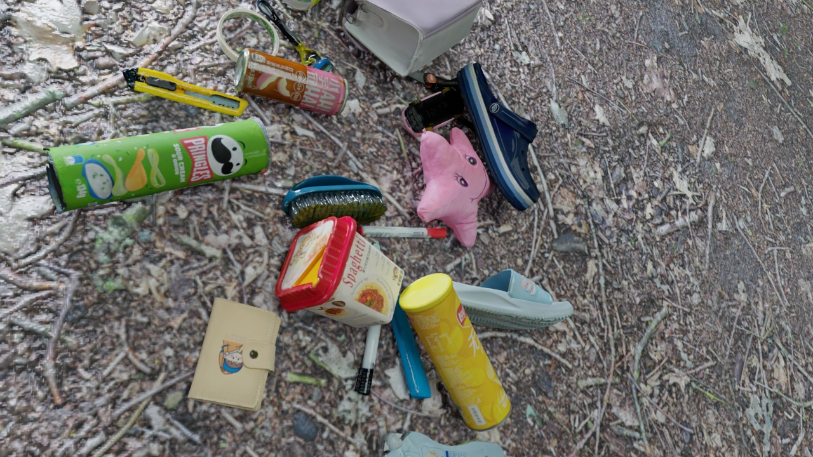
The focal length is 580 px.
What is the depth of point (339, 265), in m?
0.665
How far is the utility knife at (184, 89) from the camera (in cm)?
73.9
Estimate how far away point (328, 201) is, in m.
0.752
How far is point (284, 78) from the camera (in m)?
0.769
